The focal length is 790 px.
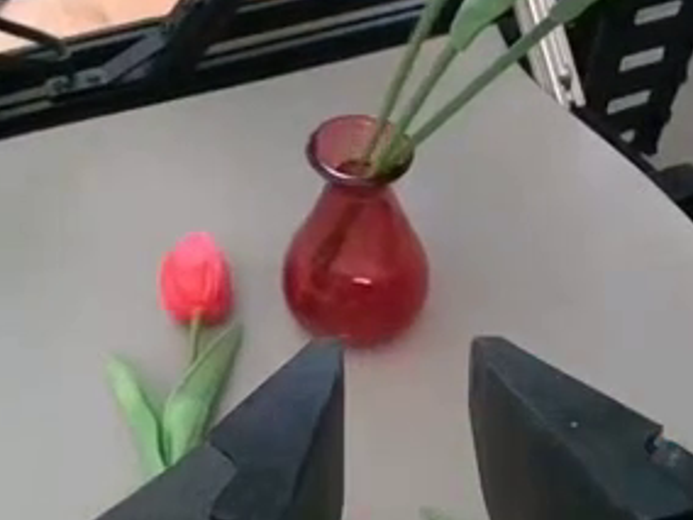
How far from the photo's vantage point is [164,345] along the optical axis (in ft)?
1.192

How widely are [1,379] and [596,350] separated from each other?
27.0 centimetres

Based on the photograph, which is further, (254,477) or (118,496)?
(118,496)

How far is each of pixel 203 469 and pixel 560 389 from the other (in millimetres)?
40

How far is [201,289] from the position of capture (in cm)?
36.0

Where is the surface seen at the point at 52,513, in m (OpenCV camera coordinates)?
(-0.115, 0.099, 0.309)

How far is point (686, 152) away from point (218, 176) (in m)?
1.550

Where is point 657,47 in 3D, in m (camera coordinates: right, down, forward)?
(0.256, -0.175, 0.651)

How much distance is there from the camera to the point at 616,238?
0.416 meters

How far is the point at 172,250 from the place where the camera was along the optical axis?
375 millimetres

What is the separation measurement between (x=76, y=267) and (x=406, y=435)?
0.602ft

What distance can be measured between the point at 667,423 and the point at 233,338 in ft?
0.637

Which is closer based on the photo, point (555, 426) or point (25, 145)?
point (555, 426)

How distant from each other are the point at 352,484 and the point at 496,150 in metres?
0.226

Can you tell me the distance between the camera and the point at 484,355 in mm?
100

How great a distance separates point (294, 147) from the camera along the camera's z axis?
0.456 m

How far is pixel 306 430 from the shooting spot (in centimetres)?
7.6

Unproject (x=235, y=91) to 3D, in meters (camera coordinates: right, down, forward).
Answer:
(-0.069, -0.105, 0.490)

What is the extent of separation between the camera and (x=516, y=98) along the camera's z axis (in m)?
0.496

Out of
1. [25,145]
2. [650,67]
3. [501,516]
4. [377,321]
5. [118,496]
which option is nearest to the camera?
[501,516]

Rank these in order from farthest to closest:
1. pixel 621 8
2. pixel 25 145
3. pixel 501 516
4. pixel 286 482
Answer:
pixel 621 8 > pixel 25 145 > pixel 501 516 > pixel 286 482

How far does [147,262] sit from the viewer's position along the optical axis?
0.396 m

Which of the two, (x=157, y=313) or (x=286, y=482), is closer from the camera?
(x=286, y=482)
